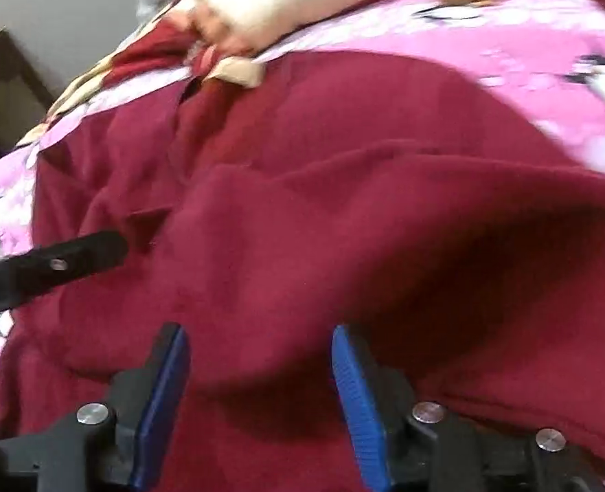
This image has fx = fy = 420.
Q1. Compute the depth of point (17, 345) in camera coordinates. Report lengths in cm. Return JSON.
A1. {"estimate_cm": 27.4}

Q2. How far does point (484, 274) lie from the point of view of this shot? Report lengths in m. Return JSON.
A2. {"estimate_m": 0.139}

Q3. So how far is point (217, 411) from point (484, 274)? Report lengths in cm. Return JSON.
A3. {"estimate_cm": 13.1}

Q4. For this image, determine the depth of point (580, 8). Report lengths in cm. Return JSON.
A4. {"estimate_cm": 20.7}

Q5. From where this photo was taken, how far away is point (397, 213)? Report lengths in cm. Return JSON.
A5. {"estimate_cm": 12.7}

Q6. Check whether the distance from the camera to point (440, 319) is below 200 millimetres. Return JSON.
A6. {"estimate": true}

